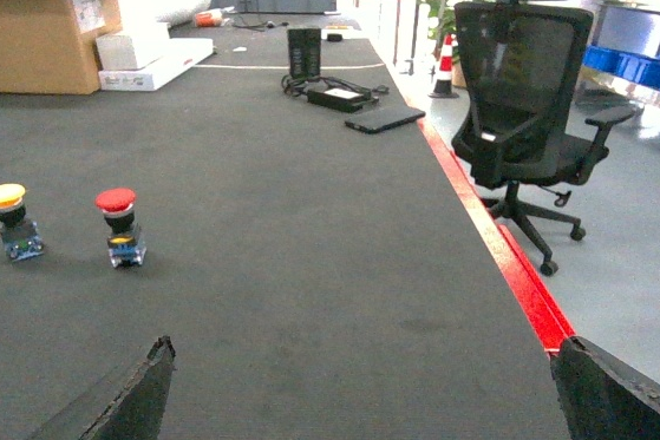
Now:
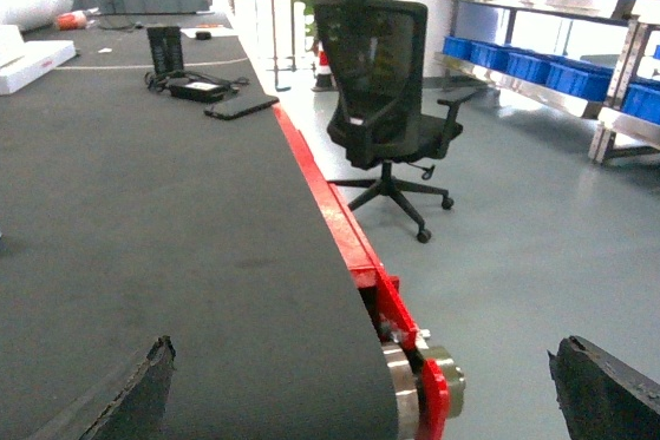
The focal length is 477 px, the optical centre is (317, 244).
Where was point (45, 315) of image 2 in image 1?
[191, 362]
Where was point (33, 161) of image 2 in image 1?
[175, 165]
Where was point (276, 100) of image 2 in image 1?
[422, 114]
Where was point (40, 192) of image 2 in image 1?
[183, 203]
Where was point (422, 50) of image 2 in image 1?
[578, 62]
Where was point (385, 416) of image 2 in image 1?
out of view
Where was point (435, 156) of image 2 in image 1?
[573, 181]
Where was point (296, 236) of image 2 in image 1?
[469, 292]
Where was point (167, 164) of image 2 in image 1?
[309, 181]
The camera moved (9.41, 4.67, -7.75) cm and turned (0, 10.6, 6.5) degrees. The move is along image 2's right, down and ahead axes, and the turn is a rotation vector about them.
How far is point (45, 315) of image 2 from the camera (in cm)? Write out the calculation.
In image 1: (191, 362)
Lens distortion: small
With the camera's turn undone = (191, 362) rotated by (0, -10.6, -6.5) degrees = (106, 390)
Parallax in y = 390 - 315 = 75 px
Pixels from centre = 390 - 244 = 146 px
Depth = (focal length × move down - pixels from centre × move ahead) / parallax = (477 × 4.67 - 146 × (-7.75)) / 75 = (2227.59 - (-1131.5)) / 75 = 3359.09 / 75 = 44.8 cm
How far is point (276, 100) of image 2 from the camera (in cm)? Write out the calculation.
In image 1: (422, 114)
Lens distortion: small
With the camera's turn undone = (422, 114) rotated by (0, -10.6, -6.5) degrees = (317, 111)
Parallax in x = 317 - 276 = 41 px
Pixels from centre = 317 - 317 = 0 px
Depth = (focal length × move right - pixels from centre × move ahead) / parallax = (477 × 9.41 - 0 × (-7.75)) / 41 = (4488.57 - 0) / 41 = 4488.57 / 41 = 109.5 cm
